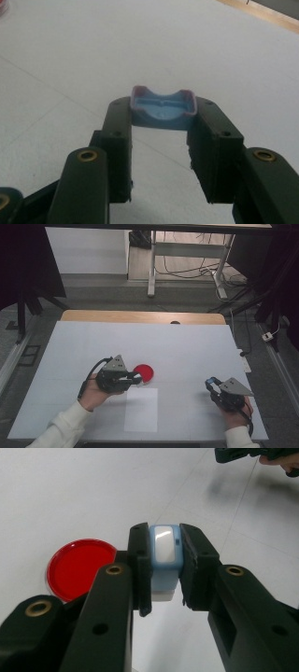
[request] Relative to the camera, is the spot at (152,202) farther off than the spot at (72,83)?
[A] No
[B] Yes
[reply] [A]
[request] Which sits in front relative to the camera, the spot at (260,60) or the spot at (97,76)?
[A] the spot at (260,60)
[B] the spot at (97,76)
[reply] [B]
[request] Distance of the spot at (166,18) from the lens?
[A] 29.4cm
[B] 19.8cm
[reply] [A]
